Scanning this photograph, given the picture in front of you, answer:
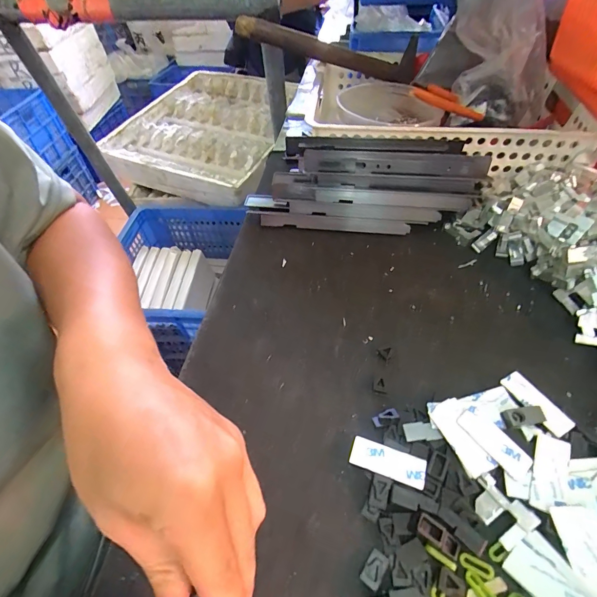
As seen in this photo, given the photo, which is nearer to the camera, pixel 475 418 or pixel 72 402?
pixel 72 402

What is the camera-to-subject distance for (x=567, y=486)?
223mm

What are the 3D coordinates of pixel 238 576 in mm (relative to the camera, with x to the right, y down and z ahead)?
(-31, 142, 173)

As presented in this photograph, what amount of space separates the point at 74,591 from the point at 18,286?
0.788ft

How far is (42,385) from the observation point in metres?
0.245

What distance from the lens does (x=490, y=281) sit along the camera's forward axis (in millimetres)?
353

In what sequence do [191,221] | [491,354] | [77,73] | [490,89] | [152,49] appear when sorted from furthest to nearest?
[152,49] > [77,73] > [191,221] > [490,89] > [491,354]

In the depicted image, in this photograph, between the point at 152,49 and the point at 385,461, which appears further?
the point at 152,49

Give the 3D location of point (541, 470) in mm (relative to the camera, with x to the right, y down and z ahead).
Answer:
(165, 117, 230)

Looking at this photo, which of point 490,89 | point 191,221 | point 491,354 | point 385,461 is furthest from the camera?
point 191,221

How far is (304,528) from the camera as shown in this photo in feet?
0.733

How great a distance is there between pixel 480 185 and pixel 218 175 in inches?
25.67

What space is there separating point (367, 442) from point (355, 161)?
0.990ft

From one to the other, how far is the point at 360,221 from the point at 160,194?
29.28 inches

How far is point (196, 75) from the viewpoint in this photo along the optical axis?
109.3 cm

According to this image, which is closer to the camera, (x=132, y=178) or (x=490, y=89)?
(x=490, y=89)

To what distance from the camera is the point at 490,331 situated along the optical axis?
1.037 ft

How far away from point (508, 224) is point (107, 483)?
40.9cm

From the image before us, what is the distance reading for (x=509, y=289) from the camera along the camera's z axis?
0.345m

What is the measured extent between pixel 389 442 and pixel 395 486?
3.0cm

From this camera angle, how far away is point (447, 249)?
38.5cm

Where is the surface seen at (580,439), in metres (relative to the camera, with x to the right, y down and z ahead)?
(0.203, 0.102, 0.244)

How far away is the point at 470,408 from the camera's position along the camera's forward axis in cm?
25.4
